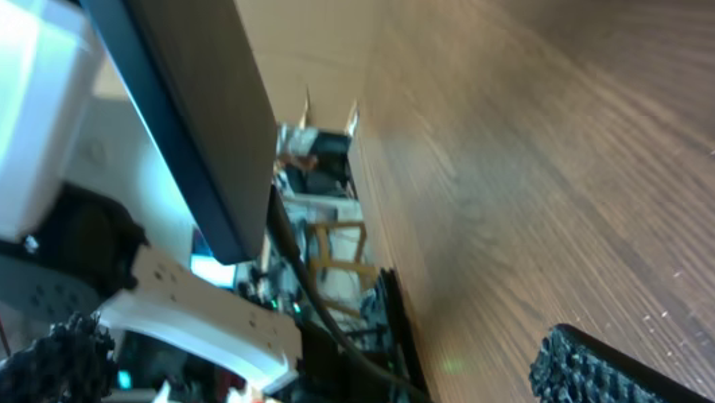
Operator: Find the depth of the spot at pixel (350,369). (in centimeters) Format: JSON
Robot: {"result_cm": 49.7}
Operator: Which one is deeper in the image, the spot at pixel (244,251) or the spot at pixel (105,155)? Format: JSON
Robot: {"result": "spot at pixel (105,155)"}
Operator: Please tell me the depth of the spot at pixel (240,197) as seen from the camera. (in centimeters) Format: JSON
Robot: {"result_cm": 9.5}
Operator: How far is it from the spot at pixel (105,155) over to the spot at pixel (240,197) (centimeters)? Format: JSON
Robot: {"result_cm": 373.5}
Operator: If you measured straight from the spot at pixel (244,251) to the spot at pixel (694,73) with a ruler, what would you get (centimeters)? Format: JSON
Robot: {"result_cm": 25.6}
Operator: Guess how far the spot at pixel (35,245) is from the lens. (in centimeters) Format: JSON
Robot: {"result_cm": 29.4}
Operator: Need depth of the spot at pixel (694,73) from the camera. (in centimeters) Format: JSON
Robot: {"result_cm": 23.3}
